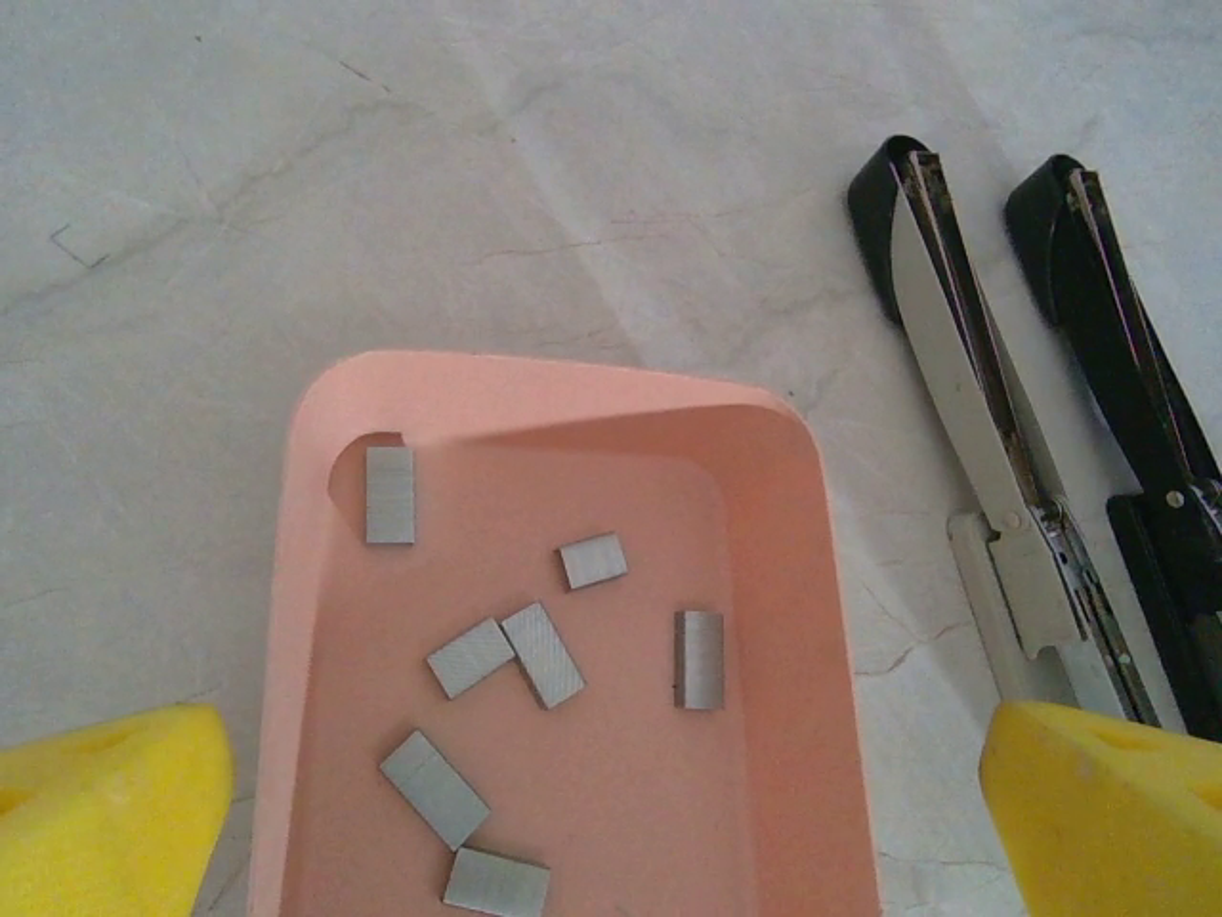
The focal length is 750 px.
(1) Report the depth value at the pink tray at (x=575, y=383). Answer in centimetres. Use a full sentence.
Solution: Looking through the camera, the pink tray at (x=575, y=383) is about 18.6 centimetres away.
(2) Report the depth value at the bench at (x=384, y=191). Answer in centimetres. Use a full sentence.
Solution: Looking through the camera, the bench at (x=384, y=191) is about 22.6 centimetres away.
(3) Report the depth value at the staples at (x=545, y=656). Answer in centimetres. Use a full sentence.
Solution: Looking through the camera, the staples at (x=545, y=656) is about 19.6 centimetres away.
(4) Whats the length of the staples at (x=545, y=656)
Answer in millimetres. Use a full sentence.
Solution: The longest visible dimension of the staples at (x=545, y=656) is 26 millimetres.
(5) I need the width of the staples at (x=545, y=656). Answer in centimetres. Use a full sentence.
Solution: The width across the staples at (x=545, y=656) works out to 1.2 centimetres.
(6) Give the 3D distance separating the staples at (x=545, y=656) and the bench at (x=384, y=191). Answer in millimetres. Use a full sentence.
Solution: Taking depth into account, the staples at (x=545, y=656) and the bench at (x=384, y=191) are 145 millimetres apart.
